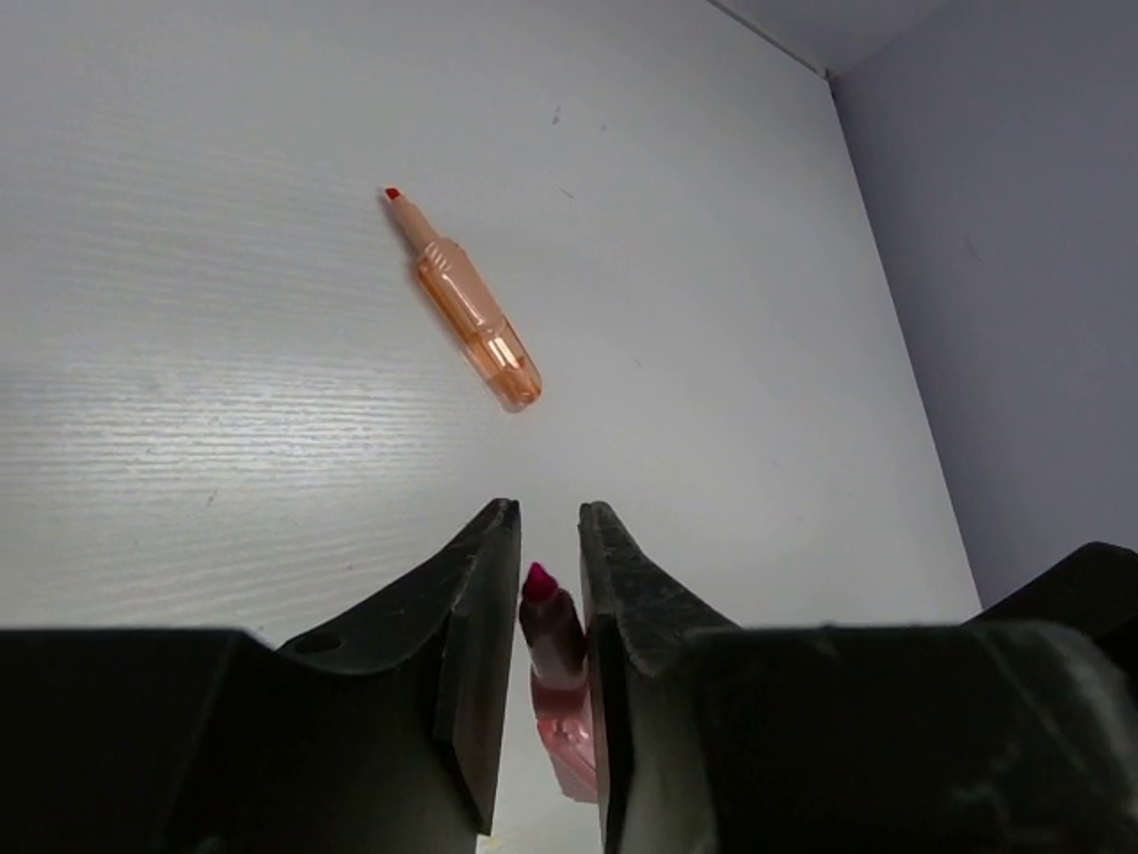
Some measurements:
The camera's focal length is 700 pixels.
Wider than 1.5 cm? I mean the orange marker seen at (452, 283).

Yes.

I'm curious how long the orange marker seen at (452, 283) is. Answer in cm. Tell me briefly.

Approximately 11.7 cm.

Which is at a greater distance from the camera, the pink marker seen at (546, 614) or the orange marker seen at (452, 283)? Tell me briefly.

The orange marker lies farther out.

